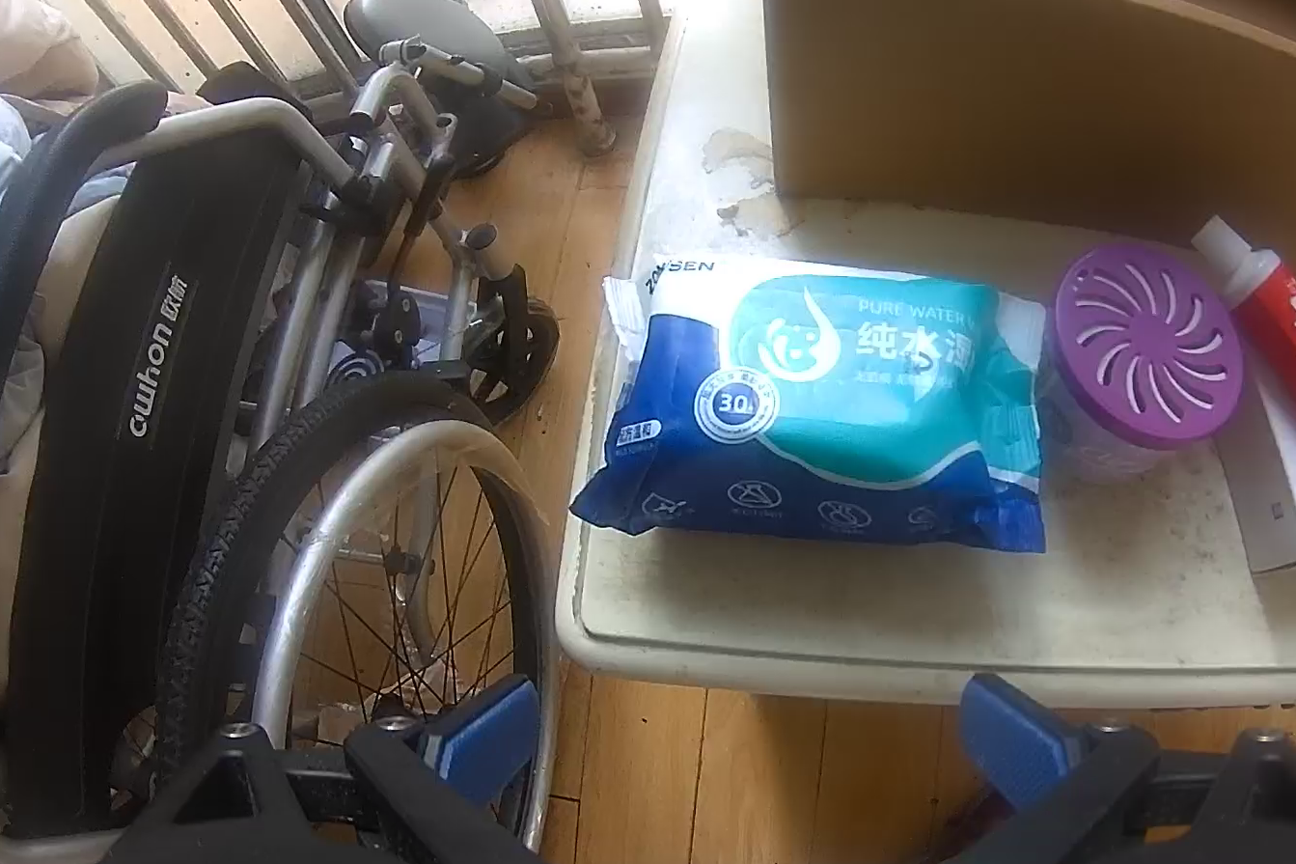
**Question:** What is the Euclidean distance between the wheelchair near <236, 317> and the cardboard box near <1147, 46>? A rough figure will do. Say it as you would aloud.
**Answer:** forty-seven centimetres

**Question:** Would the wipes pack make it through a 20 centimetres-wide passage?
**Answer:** yes

